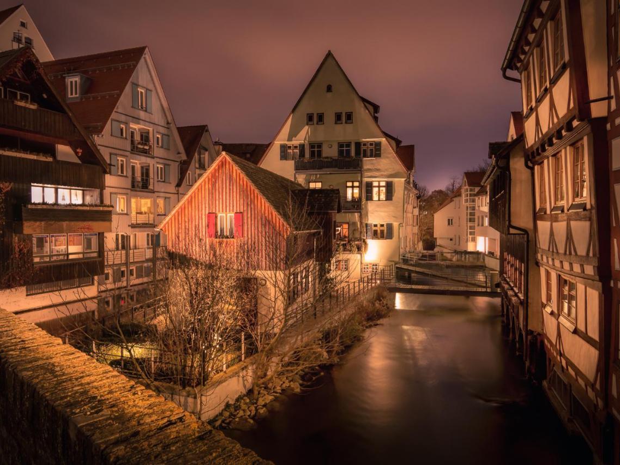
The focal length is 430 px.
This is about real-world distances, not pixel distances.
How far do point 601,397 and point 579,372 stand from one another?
147 cm

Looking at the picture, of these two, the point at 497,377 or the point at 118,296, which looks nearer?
the point at 118,296

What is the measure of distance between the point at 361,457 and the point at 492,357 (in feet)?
31.2

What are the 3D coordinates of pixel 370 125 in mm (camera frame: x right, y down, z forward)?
(4659, -8283, 33340)

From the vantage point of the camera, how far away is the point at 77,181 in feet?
77.7

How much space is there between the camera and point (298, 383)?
1654 centimetres

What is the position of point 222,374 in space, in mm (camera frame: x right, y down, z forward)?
(-2919, 4708, 14310)

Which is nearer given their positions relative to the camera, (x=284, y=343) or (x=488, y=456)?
(x=488, y=456)

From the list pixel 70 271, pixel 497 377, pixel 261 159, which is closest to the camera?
pixel 497 377

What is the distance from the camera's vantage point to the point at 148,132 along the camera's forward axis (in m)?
32.2

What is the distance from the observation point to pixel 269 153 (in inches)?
1370

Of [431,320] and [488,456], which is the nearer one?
[488,456]

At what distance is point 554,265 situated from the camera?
11667 millimetres

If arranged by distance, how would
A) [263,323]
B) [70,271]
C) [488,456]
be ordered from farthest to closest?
[70,271]
[263,323]
[488,456]

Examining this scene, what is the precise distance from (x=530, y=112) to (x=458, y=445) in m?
10.5

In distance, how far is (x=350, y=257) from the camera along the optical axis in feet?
103

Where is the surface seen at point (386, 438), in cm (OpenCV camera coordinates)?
(230, 618, 1297)

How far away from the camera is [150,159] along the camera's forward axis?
32324 millimetres

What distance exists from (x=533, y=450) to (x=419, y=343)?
9389 mm

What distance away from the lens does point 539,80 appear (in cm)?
1280

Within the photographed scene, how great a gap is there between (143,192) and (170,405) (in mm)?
30502

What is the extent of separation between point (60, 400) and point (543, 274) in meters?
13.9

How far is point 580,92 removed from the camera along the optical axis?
875 centimetres
